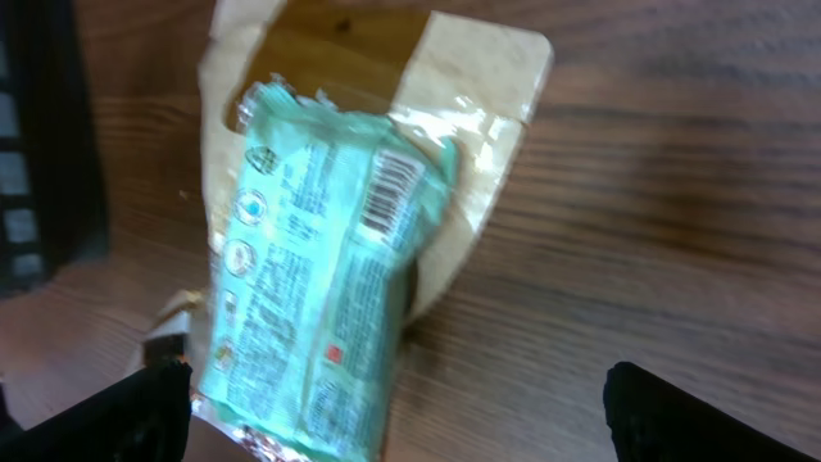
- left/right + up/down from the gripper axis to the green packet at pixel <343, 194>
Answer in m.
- It's 0.021 meters left and 0.024 meters up.
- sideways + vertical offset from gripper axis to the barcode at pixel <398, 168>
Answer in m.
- You'd move 0.003 meters left and 0.033 meters up.
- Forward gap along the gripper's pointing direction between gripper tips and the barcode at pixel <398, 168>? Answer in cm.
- 5.7 centimeters more.
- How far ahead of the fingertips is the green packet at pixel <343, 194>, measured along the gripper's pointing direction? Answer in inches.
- 2.3 inches more.
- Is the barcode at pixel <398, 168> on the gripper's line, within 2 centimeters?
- No
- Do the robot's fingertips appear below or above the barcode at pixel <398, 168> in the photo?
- The robot's fingertips appear below the barcode at pixel <398, 168> in the photo.
